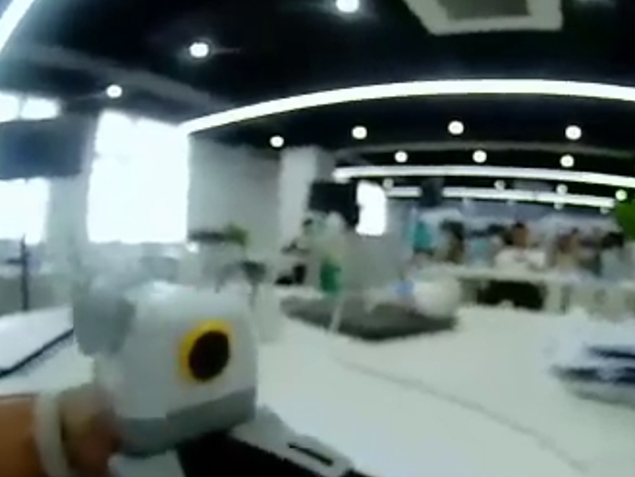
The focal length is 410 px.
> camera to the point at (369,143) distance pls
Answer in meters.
Depth: 5.788 m.
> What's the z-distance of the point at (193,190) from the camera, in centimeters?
It's 559.2 cm away.
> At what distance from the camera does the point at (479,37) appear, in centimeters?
That's 315.9 cm.
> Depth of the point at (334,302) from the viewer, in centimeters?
89.6 cm, roughly.
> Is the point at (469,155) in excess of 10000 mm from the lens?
no
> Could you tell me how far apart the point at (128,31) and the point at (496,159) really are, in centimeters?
474.9 cm
